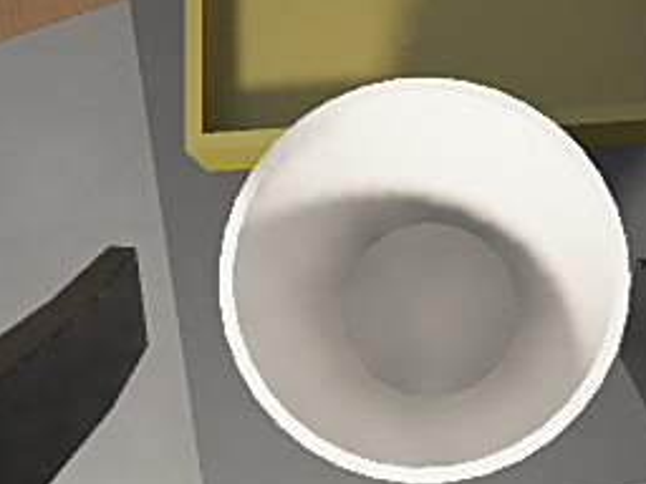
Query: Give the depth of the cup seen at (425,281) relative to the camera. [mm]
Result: Depth: 252 mm.
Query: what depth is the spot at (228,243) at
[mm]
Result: It's 177 mm away.
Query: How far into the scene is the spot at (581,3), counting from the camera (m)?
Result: Depth: 0.262 m.
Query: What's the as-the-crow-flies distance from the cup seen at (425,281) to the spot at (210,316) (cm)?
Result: roughly 7.6 cm
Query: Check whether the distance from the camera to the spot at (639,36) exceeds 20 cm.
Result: Yes
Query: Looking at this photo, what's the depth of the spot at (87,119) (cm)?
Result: 29.2 cm or so.
